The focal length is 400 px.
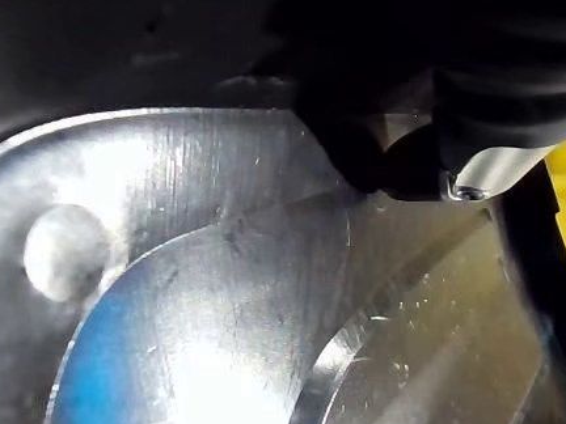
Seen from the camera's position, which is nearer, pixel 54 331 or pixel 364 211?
pixel 54 331

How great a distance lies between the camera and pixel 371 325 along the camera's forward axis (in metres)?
0.104

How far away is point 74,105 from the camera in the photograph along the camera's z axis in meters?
0.064

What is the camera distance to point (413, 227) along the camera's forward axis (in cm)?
11.8

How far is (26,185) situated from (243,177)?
38mm

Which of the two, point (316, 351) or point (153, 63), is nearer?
point (153, 63)

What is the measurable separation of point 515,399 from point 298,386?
0.110 m

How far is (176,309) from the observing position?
0.074 metres

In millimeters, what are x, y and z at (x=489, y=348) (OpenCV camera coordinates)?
(75, 50, 141)

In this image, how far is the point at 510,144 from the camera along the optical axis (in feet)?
0.252

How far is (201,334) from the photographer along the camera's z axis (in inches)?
3.00

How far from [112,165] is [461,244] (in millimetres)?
113

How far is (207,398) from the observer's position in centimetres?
7.5

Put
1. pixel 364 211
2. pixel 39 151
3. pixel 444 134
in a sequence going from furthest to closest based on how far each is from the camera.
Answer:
pixel 364 211
pixel 444 134
pixel 39 151

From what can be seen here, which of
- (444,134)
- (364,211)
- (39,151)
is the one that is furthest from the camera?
(364,211)

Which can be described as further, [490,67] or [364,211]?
[364,211]

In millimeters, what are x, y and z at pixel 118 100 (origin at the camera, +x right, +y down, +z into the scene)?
(-27, -19, 67)

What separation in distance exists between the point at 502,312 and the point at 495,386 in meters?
0.027

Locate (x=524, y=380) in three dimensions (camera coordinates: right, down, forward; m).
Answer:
(0.096, 0.067, 0.154)

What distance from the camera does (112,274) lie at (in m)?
0.068

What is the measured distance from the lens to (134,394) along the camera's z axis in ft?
0.222

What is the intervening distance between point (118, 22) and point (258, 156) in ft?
0.119
